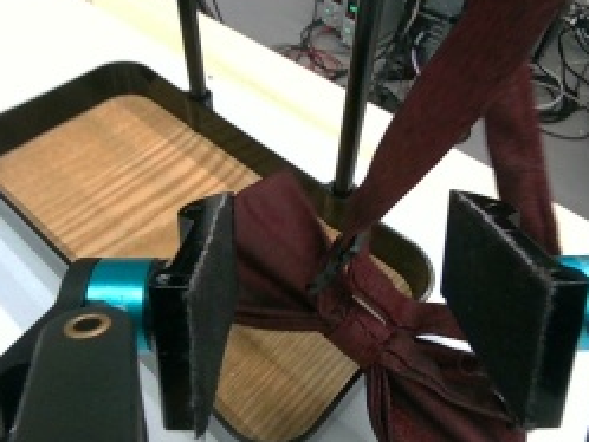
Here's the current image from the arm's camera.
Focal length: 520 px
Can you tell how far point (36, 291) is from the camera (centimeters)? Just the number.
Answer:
21.2
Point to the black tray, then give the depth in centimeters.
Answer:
(81, 185), 23.8 cm
